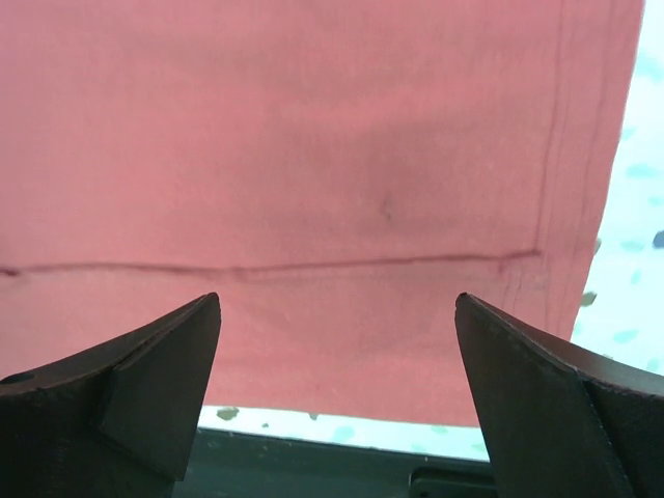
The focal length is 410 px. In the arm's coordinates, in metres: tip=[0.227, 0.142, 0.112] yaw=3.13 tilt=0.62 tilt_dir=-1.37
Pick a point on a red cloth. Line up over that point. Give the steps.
Red cloth: at (344, 165)
Spot straight below the gripper: (363, 241)
Error right in the picture ≈ -0.011 m
Error up in the picture ≈ 0.044 m
Picture right, in the arm's axes = (cos(yaw), sin(yaw)) = (cos(3.13), sin(3.13)) = (-1.000, 0.012)
Picture up, in the arm's axes = (-sin(yaw), cos(yaw)) = (-0.012, -1.000)
Move = error right × picture right + error up × picture up = -0.011 × (-1.000, 0.012) + 0.044 × (-0.012, -1.000) = (0.010, -0.044) m
Goal = tip + move = (0.227, 0.142) + (0.010, -0.044) = (0.237, 0.098) m
Length of the move = √(0.010² + (-0.044)²) = 0.045 m
Lined up already (within 0.02 m)? 0.045 ≥ 0.02, so no
